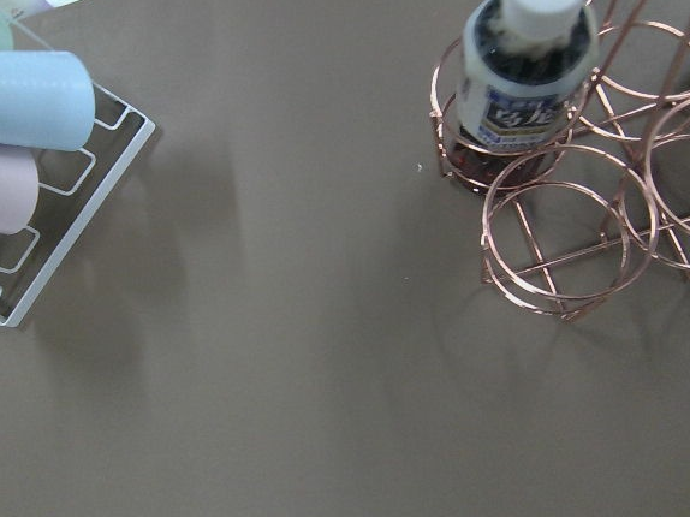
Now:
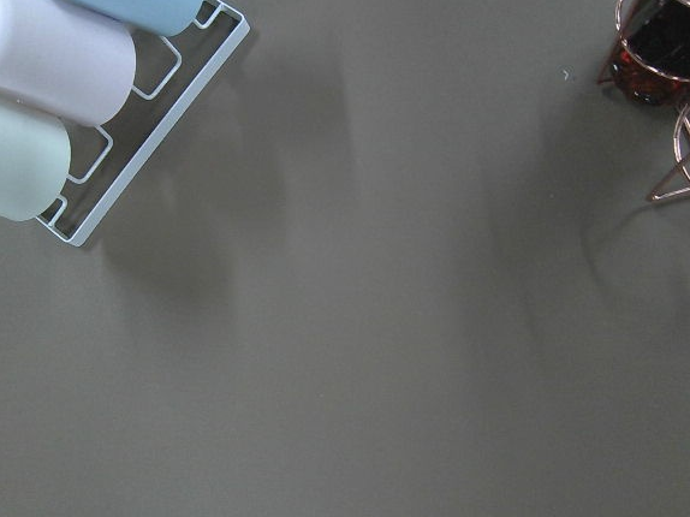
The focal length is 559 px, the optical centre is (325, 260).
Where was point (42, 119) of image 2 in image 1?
out of view
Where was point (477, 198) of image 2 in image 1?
[345, 280]
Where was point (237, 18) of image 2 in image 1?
[143, 118]
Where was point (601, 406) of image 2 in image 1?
[444, 465]
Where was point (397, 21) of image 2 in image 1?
[279, 117]
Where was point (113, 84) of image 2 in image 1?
[18, 205]
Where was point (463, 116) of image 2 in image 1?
[334, 205]
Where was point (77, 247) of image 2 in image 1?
[13, 327]
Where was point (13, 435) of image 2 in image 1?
out of view
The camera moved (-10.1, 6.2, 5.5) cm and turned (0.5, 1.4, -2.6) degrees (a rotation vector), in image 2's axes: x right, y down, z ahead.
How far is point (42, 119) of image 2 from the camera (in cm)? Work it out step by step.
Same point in image 1: out of view, so can't triangulate
Depth by eye: about 34.7 cm
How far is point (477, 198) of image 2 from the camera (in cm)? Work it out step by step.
Same point in image 1: (345, 280)
Lens distortion: small
Corrected for the turn = (345, 280) rotated by (-0.5, -1.4, 2.6) degrees = (330, 285)
Disparity in x = 330 - 477 = -147 px
Pixels from centre = 330 - 325 = 5 px
Depth = (focal length * move right - pixels from centre * move ahead) / disparity = (559 * (-10.1) - 5 * 5.5) / (-147) = (-5645.9 - 27.5) / (-147) = -5673.4 / (-147) = 38.6 cm
